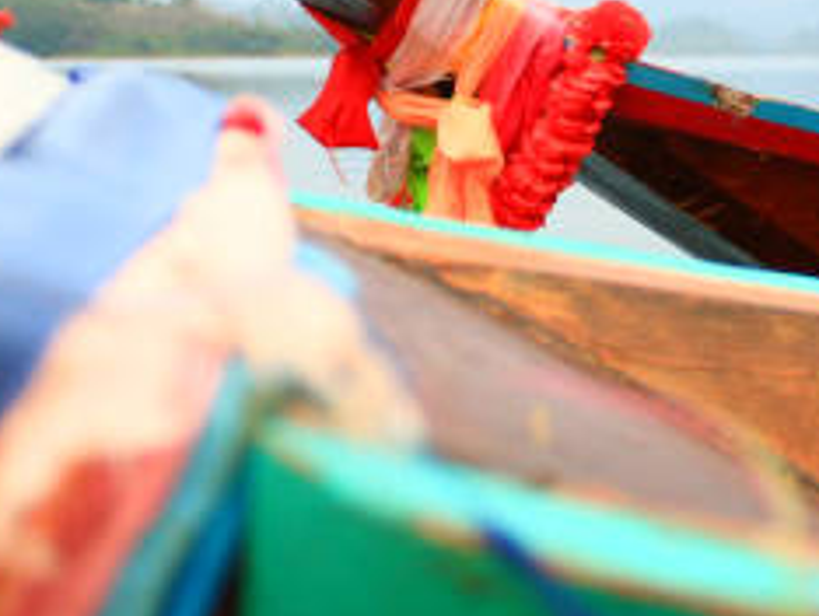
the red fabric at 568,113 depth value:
179.7 cm
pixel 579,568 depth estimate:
67.8 cm
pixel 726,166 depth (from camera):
192.7 cm
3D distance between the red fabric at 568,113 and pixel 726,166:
24.2 cm
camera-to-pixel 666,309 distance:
113.3 cm
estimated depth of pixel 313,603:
69.9 cm
